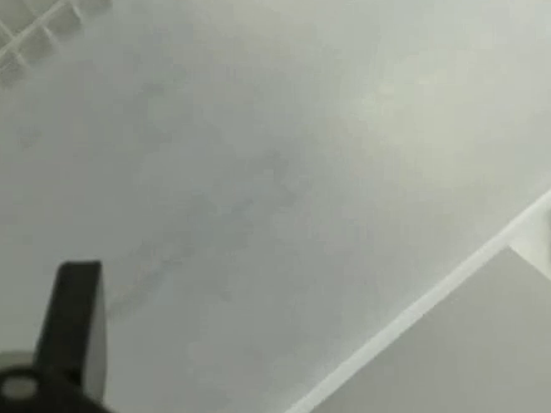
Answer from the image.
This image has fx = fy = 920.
Input: Find the difference in distance from the camera, point <10, 42> versus the translucent plastic tub at <295, 158>. Measure in inches.
Output: 3.0
Input: What's the length of the vector from point <239, 49> to the translucent plastic tub at <295, 158>, in inches?
Output: 3.1
Input: the depth at point <432, 116>, in inches?
Output: 15.2
Input: What's the distance from my viewpoint to point <23, 114>, in inches?
Output: 18.6
